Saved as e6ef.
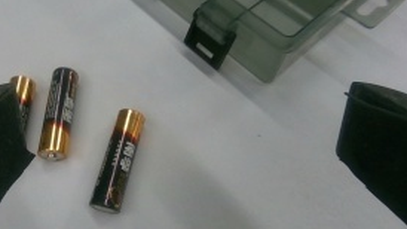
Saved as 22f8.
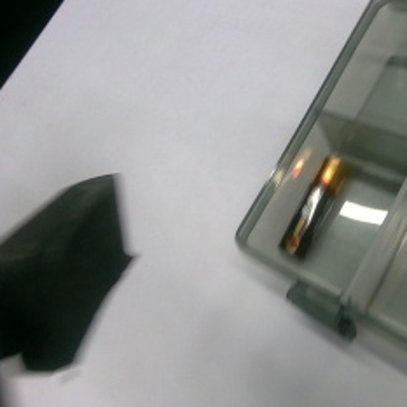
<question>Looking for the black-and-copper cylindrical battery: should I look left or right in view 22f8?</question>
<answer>right</answer>
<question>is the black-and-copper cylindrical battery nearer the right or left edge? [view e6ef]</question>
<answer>left</answer>
